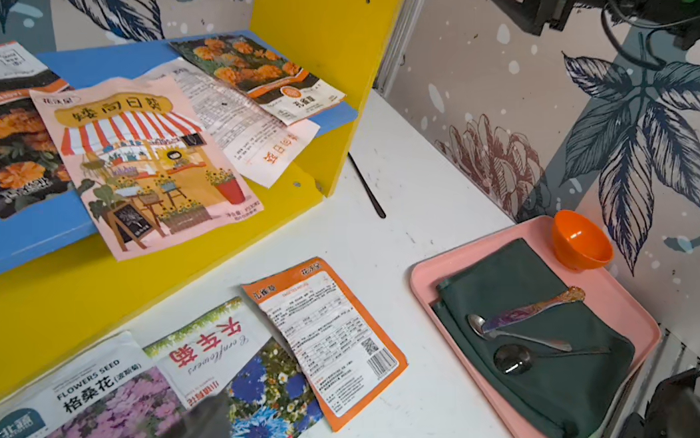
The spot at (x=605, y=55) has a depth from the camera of 25.2 inches.
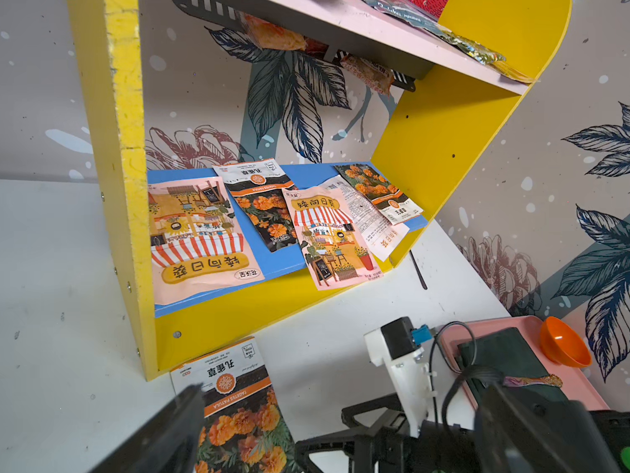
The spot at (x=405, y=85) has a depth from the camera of 19.3 inches.
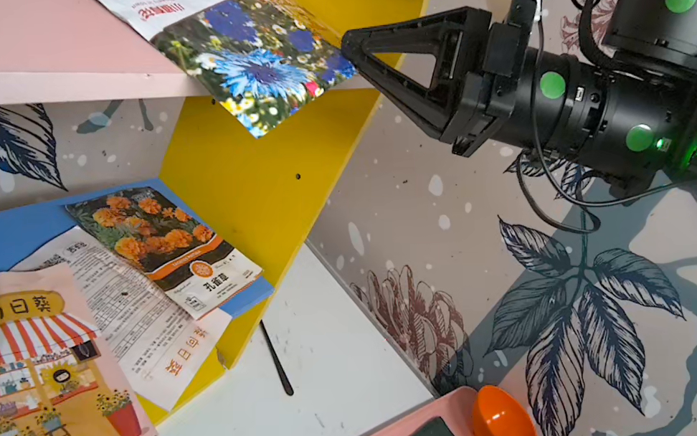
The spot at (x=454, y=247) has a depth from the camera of 32.5 inches.
